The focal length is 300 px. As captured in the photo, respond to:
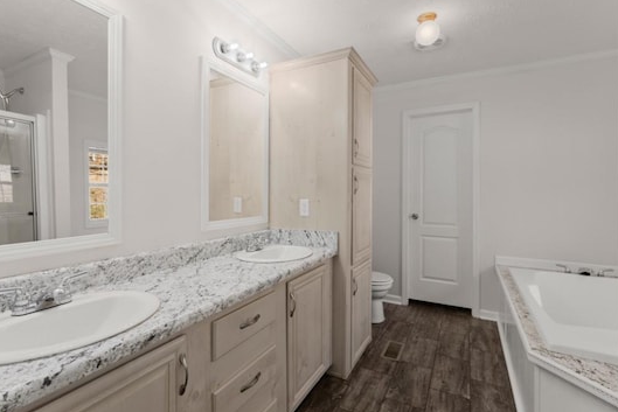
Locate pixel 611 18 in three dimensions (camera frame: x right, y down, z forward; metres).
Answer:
(2.09, -1.30, 2.04)

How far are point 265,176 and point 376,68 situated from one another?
5.49 feet

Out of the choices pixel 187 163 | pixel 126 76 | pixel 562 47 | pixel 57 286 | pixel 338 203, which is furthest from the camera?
pixel 562 47

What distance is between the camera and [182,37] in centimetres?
155

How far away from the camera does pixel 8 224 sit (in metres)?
1.01

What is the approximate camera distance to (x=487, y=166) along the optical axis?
9.70ft

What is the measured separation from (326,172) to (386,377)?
1.43 metres

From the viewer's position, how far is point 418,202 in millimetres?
3321

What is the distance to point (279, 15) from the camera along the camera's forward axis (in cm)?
200

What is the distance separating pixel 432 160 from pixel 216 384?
2.94 m

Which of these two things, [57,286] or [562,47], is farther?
[562,47]

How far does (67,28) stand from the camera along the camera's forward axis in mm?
1112

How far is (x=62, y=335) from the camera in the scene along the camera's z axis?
38.5 inches

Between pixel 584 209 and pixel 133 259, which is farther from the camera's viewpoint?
pixel 584 209

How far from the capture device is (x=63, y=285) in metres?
1.07

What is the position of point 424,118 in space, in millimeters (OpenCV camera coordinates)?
(1269, -971, 3265)

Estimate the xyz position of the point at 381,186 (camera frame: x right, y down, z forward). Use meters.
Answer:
(0.84, -0.24, 3.48)

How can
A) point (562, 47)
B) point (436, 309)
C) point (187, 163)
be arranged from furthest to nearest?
point (436, 309) → point (562, 47) → point (187, 163)

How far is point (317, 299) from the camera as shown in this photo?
1839 mm

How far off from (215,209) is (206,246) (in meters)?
0.24

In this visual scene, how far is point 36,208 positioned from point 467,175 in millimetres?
3316

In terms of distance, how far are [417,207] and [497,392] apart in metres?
1.80

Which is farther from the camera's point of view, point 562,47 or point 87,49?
point 562,47
